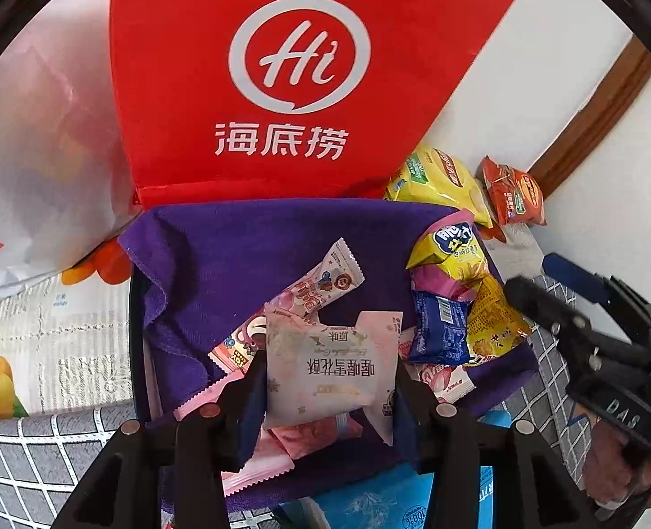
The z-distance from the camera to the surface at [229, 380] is 0.156 m.
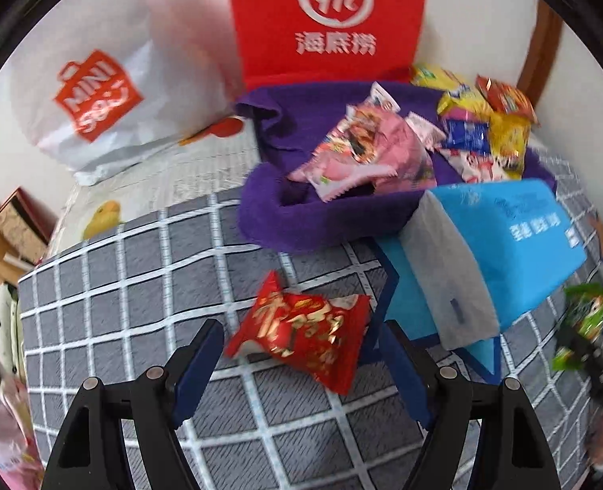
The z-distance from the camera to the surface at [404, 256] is 0.160 m.
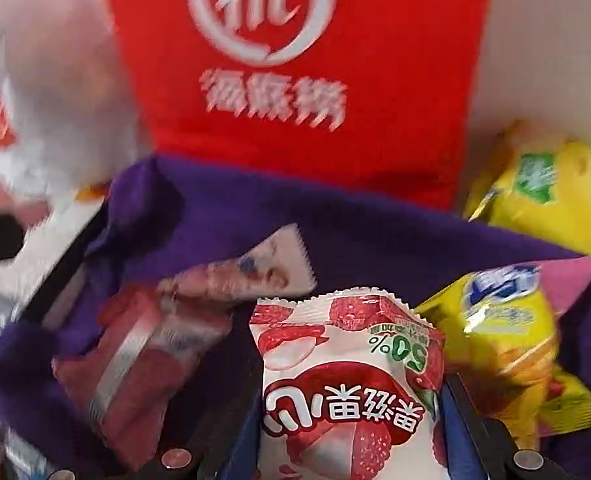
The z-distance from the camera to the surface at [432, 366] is 0.104 m.
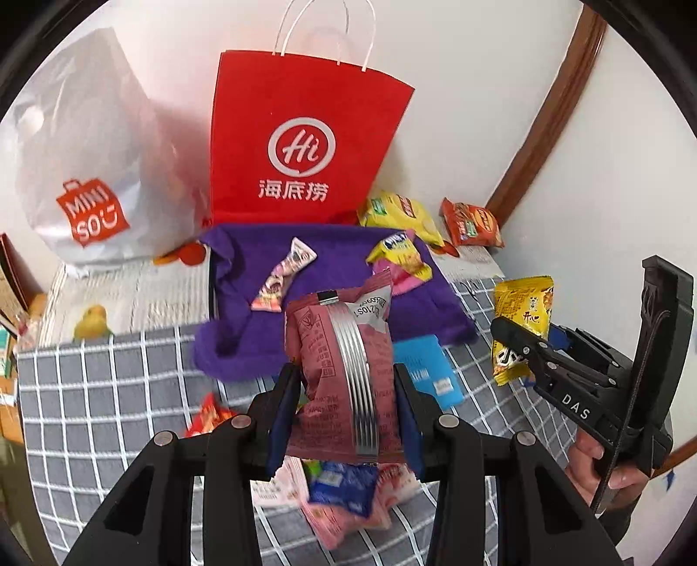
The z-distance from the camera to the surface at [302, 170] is 0.317 m.
